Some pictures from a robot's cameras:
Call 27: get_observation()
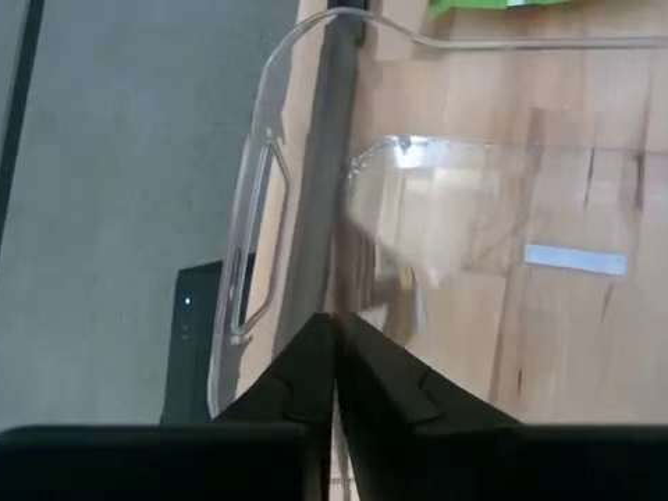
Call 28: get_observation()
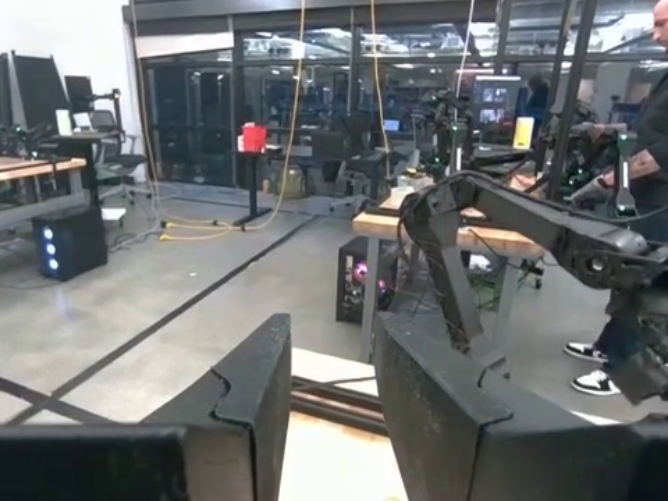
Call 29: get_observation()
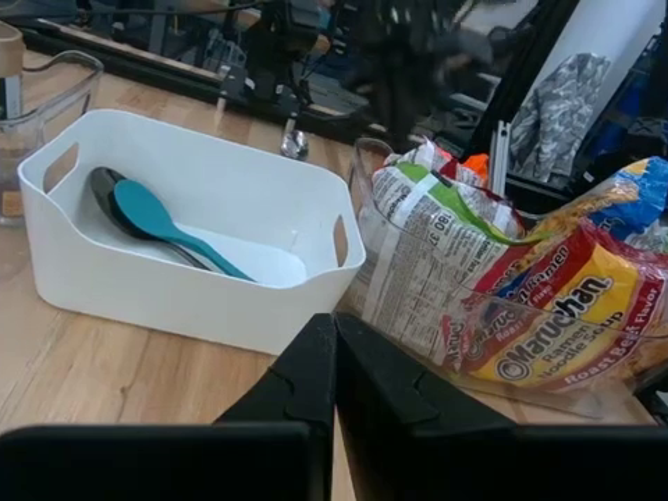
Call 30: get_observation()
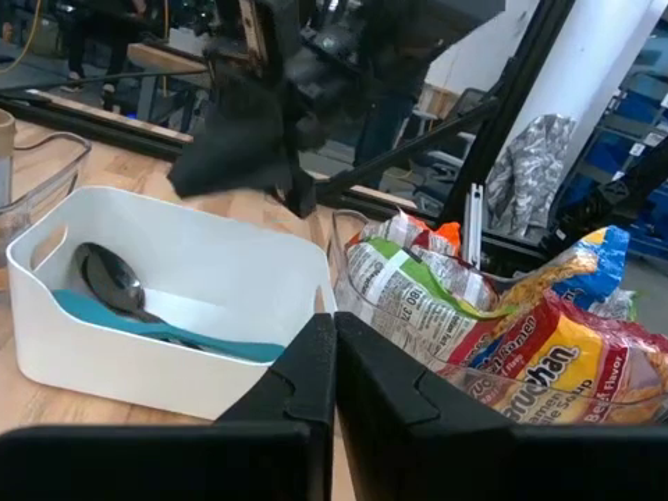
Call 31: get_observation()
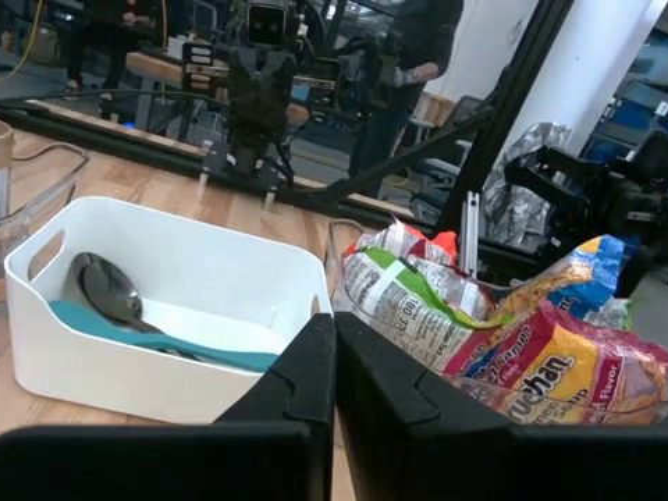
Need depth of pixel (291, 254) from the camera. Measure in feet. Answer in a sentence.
From where the picture was taken, pixel (291, 254) is about 1.2 feet away.
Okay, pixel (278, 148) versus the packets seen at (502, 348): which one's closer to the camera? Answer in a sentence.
Out of pixel (278, 148) and the packets seen at (502, 348), closest to the camera is the packets seen at (502, 348).
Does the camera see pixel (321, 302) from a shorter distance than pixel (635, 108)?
yes
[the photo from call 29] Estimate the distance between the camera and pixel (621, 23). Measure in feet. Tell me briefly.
The camera is separated from pixel (621, 23) by 7.3 feet.
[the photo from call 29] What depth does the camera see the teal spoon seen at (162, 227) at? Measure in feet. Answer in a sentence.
The teal spoon seen at (162, 227) is at a depth of 1.1 feet.
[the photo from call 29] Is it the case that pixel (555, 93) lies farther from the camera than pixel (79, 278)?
yes
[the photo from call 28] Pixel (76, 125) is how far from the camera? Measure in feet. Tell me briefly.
In camera coordinates, pixel (76, 125) has a depth of 14.8 feet.
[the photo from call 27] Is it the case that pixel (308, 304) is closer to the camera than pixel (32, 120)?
yes
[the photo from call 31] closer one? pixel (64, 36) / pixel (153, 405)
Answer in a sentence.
In the depth comparison of pixel (64, 36) and pixel (153, 405), the closer one is pixel (153, 405).
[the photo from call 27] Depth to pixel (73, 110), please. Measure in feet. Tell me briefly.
Looking through the camera, pixel (73, 110) is about 4.8 feet away.
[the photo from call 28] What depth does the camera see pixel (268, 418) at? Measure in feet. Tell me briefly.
The camera sees pixel (268, 418) at a depth of 0.2 feet.
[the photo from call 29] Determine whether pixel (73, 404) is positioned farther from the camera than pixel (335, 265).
no
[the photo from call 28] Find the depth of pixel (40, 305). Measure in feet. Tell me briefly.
The z-distance from the camera to pixel (40, 305) is 10.4 feet.
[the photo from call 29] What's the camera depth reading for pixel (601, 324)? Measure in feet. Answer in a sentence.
The distance from the camera to pixel (601, 324) comes out to 1.0 feet.
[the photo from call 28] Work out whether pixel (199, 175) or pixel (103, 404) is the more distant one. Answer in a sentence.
Between pixel (199, 175) and pixel (103, 404), the object deeper in the scene is pixel (199, 175).
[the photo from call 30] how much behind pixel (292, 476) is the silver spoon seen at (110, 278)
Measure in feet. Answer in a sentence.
The depth of the silver spoon seen at (110, 278) exceeds that of pixel (292, 476) by 1.0 feet.
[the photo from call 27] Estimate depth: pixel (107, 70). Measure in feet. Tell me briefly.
Pixel (107, 70) lies at roughly 4.8 feet from the camera.
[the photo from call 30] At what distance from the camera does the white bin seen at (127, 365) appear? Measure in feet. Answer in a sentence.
The estimated depth of the white bin seen at (127, 365) from the camera is 0.9 feet.
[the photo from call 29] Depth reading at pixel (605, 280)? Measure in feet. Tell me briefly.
Along the camera's viewing axis, pixel (605, 280) is 0.9 feet out.
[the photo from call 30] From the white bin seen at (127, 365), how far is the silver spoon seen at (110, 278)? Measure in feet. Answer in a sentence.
distance from the white bin seen at (127, 365) to the silver spoon seen at (110, 278) is roughly 0.3 feet
